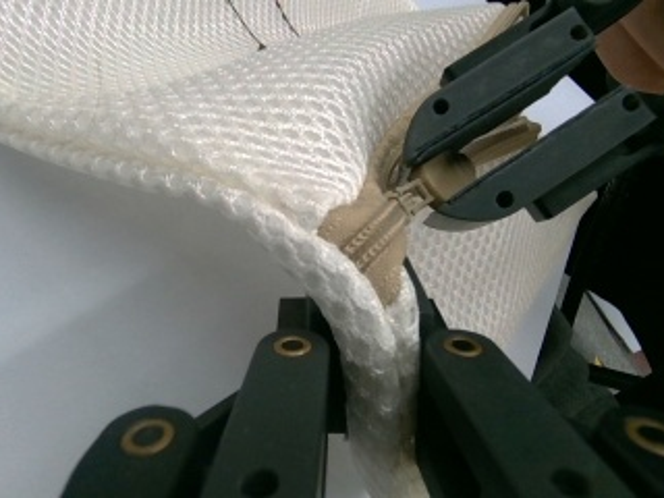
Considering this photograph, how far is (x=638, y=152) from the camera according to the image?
92 mm

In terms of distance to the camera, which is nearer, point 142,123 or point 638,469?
point 638,469

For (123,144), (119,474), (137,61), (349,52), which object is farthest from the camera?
(137,61)

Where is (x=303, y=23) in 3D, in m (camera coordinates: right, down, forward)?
(-0.013, -0.105, 0.208)

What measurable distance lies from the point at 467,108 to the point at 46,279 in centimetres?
9.5

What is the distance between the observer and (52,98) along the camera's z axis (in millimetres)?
98

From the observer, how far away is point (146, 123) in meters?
0.077

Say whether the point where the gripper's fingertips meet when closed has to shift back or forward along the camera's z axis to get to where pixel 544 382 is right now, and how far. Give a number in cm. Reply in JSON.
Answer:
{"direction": "forward", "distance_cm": 17.8}

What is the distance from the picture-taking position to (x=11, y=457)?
7.8 cm

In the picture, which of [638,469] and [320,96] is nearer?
[638,469]

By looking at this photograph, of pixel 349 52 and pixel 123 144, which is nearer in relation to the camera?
pixel 123 144

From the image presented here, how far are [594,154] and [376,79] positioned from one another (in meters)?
0.046

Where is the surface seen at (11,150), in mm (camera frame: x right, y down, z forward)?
(-81, -25, 108)

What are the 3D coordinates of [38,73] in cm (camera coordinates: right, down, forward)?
(-6.8, -4.1, 10.0)

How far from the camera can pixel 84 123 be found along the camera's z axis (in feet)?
0.255

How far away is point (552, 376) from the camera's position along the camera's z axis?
0.296 metres

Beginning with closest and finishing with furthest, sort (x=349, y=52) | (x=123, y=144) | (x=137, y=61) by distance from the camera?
1. (x=123, y=144)
2. (x=349, y=52)
3. (x=137, y=61)

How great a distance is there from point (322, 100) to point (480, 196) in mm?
35

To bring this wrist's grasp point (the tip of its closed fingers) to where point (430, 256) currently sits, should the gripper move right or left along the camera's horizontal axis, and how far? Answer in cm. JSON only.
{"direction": "right", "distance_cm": 3.0}

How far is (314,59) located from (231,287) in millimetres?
59

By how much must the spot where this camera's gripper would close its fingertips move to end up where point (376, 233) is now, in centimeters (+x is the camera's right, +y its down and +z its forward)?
(0.5, -1.0, -3.5)

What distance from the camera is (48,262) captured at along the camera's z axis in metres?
0.099

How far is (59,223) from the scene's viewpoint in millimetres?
105

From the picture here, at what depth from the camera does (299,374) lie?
0.198 ft

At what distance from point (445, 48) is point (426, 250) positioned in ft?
0.205

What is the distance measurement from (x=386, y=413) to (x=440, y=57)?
0.302 ft

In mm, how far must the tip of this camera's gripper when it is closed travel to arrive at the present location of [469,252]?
66
